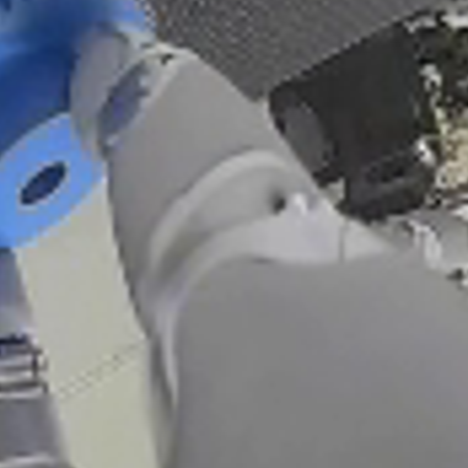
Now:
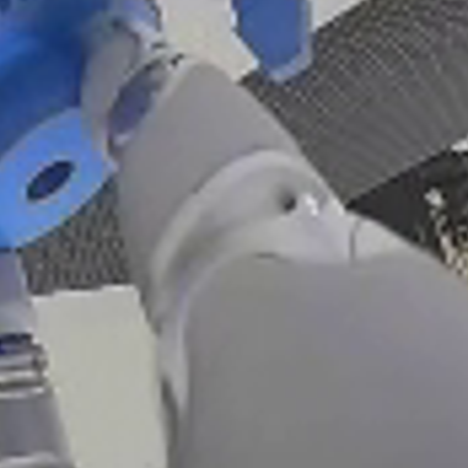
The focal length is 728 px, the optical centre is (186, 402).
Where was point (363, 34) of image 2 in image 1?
out of view
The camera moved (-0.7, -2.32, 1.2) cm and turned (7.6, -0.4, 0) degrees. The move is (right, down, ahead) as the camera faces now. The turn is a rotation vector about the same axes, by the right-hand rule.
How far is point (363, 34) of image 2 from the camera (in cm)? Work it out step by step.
In image 1: out of view, so can't triangulate
Estimated depth ≈ 28.8 cm
